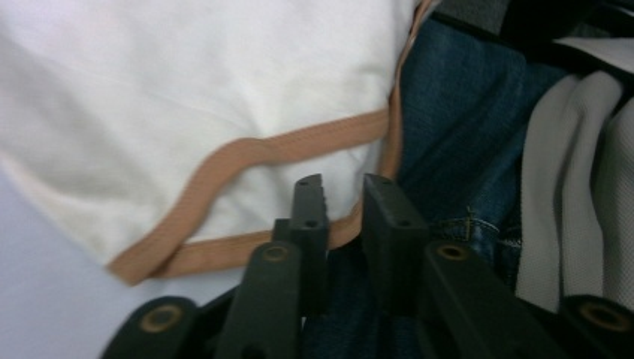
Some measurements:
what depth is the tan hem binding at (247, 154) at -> 12.4 centimeters
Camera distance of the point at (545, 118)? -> 19.7 centimeters
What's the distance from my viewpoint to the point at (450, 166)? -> 21.1 centimeters
